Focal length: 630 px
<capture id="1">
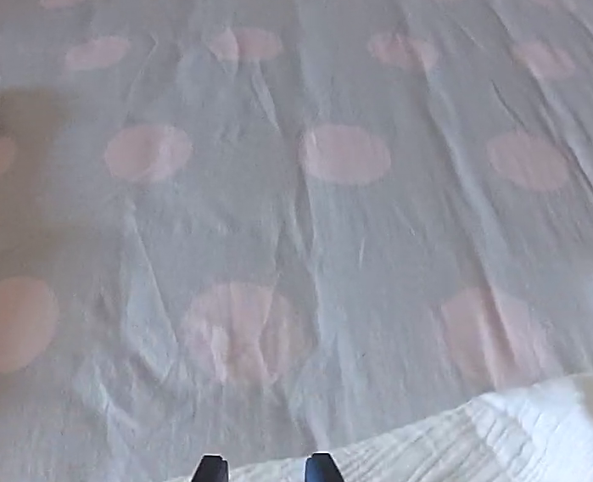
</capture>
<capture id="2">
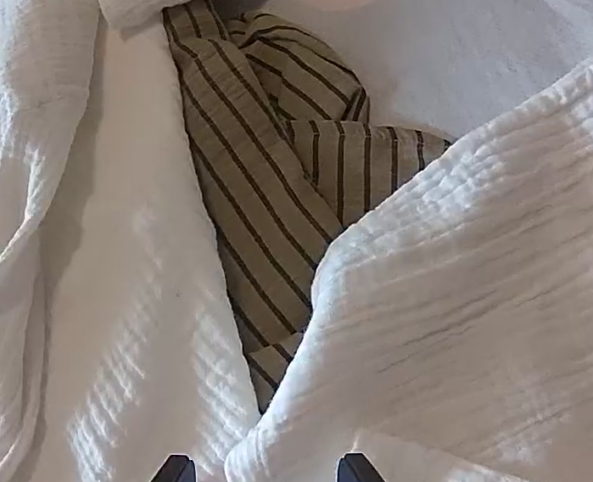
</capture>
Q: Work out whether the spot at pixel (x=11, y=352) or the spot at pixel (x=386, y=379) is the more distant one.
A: the spot at pixel (x=11, y=352)
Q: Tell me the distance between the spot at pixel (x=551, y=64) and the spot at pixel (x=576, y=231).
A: ~7.5 centimetres
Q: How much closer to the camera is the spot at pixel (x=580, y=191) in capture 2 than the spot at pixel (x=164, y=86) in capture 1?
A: 32.1 centimetres
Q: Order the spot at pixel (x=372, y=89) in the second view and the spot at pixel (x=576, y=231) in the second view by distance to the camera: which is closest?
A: the spot at pixel (x=576, y=231) in the second view
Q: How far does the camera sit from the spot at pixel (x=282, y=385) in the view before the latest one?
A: ~34.5 centimetres
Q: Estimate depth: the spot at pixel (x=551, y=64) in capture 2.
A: ~25.4 centimetres
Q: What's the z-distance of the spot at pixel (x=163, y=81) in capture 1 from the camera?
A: ~56.7 centimetres
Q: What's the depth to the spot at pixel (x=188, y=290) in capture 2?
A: ~25.1 centimetres
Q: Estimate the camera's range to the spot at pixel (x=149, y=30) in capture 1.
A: ~64.4 centimetres
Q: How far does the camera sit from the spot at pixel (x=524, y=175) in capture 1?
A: ~47.8 centimetres
